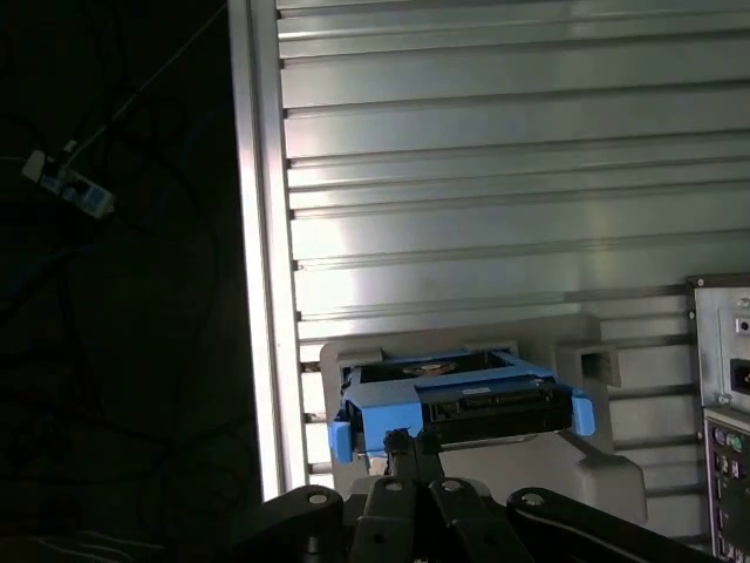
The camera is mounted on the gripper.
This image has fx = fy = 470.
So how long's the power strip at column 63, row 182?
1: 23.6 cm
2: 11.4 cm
1
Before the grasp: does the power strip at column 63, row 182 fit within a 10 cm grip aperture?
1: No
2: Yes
2
